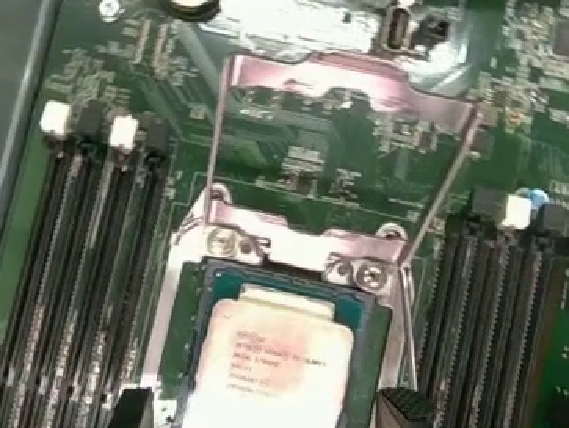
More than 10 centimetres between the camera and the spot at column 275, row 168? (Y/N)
Y.
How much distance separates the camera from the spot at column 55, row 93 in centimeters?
Depth: 19.0 centimetres.
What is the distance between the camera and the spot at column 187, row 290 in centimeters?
Maybe 19.0 centimetres.
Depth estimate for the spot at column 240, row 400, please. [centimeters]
Close to 18.4 centimetres.
